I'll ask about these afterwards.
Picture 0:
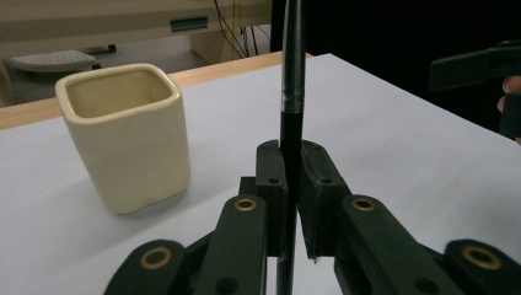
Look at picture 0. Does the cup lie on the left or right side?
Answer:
left
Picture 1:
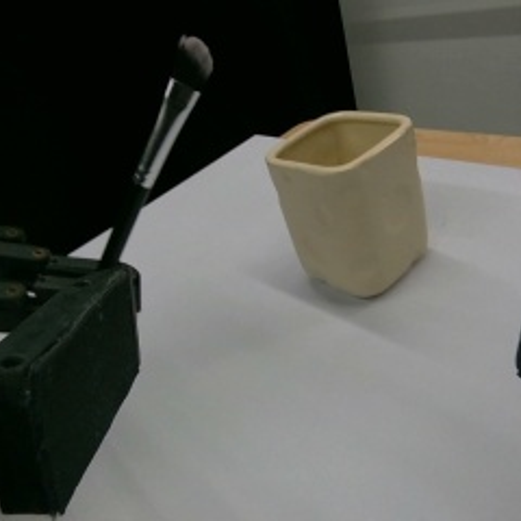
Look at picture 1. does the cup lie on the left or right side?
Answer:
right
